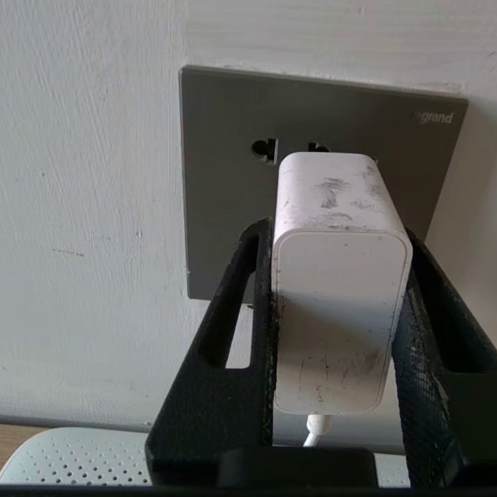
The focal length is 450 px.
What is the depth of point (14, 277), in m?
0.19
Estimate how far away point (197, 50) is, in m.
0.14
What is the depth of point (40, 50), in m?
0.14
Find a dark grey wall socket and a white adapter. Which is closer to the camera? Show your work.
Dark grey wall socket: pixel (259, 116), depth ≈ 13.9 cm
White adapter: pixel (342, 246), depth ≈ 9.0 cm
Depths: 9.0 < 13.9
Closer: white adapter
